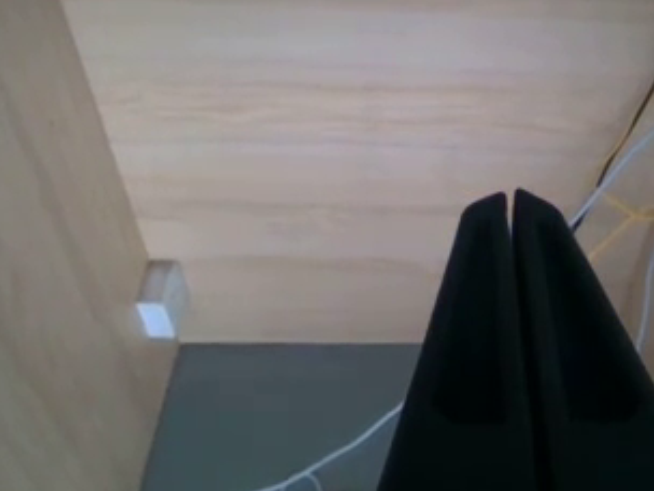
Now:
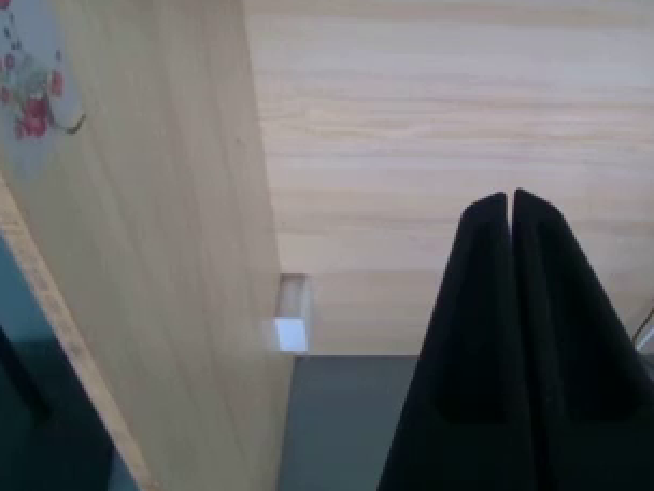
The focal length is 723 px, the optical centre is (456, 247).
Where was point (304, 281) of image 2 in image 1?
[172, 266]
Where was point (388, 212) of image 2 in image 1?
[244, 197]
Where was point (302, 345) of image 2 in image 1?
[168, 331]
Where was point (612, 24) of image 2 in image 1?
[430, 6]
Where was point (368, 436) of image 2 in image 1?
[244, 421]
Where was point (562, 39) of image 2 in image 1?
[383, 22]
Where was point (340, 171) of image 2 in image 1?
[188, 155]
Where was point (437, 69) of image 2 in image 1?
[263, 53]
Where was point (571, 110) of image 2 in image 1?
[407, 94]
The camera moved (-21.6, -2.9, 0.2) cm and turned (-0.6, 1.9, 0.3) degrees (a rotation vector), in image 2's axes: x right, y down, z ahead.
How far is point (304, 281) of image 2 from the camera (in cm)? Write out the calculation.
In image 1: (172, 266)
Lens distortion: small
With the camera's turn undone = (172, 266) rotated by (0.6, -1.9, -0.3) degrees = (144, 260)
Shift in x = 144 - 304 = -160 px
Pixels from centre = 144 - 456 = -312 px
Depth = (focal length × move right - pixels from centre × move ahead) / shift = (723 × (-21.6) - (-312) × 0.2) / (-160) = (-15616.8 - (-62.4)) / (-160) = -15554.4 / (-160) = 97.2 cm
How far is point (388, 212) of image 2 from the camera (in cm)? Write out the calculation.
In image 1: (244, 197)
Lens distortion: small
With the camera's turn undone = (244, 197) rotated by (0.6, -1.9, -0.3) degrees = (217, 190)
Shift in x = 217 - 388 = -171 px
Pixels from centre = 217 - 456 = -239 px
Depth = (focal length × move right - pixels from centre × move ahead) / shift = (723 × (-21.6) - (-239) × 0.2) / (-171) = (-15616.8 - (-47.8)) / (-171) = -15569 / (-171) = 91.0 cm
